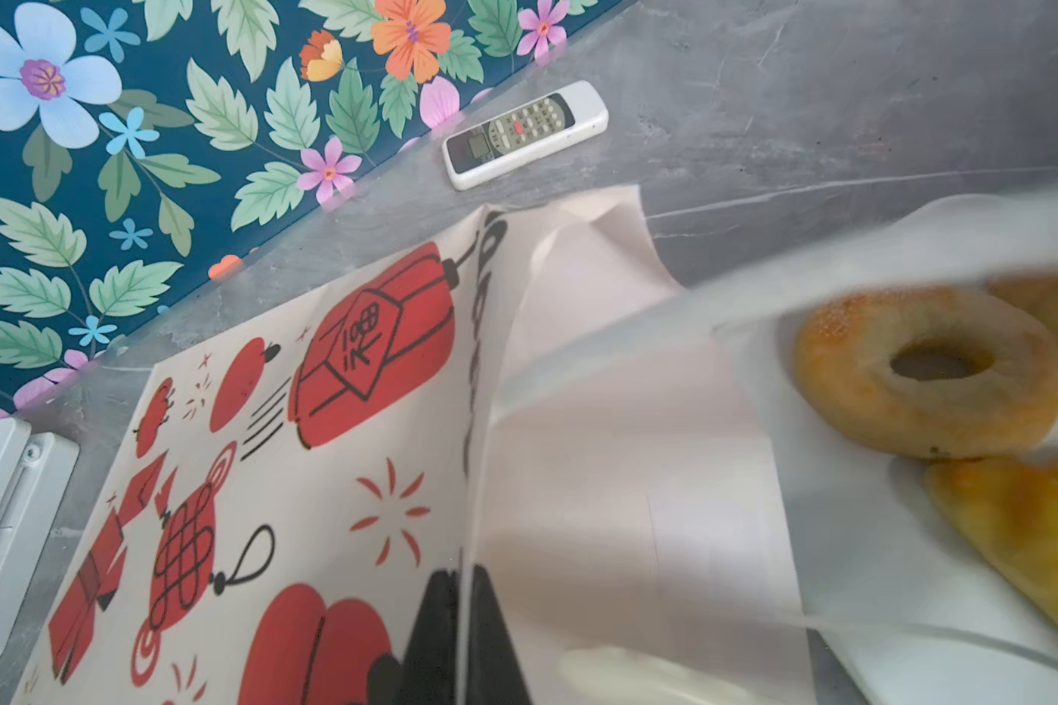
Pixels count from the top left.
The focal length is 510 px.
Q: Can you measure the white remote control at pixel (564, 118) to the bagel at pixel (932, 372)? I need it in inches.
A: approximately 10.8 inches
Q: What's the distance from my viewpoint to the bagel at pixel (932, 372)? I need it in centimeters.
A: approximately 23.8 centimeters
